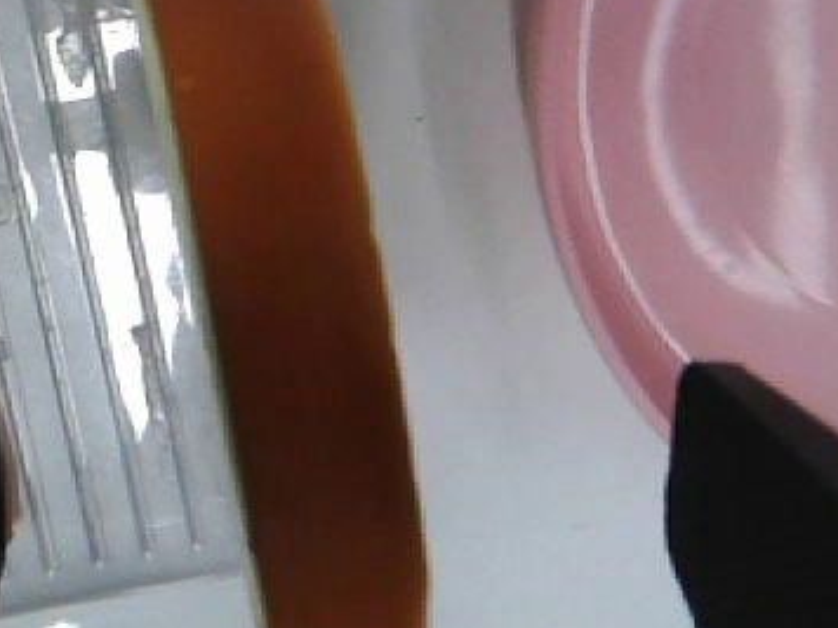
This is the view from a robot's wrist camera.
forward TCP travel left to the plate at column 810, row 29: 141 mm
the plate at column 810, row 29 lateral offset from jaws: right 106 mm
